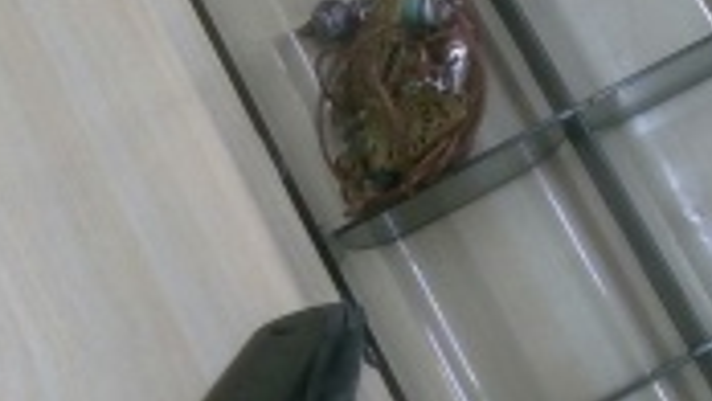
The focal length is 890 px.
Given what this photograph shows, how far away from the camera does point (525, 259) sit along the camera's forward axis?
21.1cm

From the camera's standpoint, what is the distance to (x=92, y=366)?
0.736ft

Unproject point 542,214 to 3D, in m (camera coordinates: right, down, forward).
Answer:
(0.045, 0.003, 0.213)

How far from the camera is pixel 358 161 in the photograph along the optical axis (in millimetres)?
211

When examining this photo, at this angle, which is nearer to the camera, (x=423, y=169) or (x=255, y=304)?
(x=423, y=169)

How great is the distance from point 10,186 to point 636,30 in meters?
0.161

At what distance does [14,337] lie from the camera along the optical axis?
23.0 cm

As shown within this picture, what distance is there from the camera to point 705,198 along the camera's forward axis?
8.15 inches

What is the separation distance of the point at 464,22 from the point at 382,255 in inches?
2.28

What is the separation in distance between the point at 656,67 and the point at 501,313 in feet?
0.221

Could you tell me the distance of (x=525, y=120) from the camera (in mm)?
219

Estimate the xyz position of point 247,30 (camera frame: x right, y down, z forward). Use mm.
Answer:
(-26, -42, 236)

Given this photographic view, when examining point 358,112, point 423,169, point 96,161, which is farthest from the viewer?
point 96,161

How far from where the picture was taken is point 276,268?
22.2 cm

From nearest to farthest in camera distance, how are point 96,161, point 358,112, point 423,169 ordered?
1. point 423,169
2. point 358,112
3. point 96,161

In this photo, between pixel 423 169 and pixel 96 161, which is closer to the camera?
pixel 423 169

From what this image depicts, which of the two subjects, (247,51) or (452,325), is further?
(247,51)

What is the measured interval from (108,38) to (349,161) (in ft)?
0.245

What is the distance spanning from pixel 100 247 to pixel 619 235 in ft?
0.418

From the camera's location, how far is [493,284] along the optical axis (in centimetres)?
21.1

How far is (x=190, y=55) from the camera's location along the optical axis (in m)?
0.240

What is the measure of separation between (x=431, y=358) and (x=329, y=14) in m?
0.087

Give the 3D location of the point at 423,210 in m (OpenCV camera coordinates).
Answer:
(0.016, 0.003, 0.207)
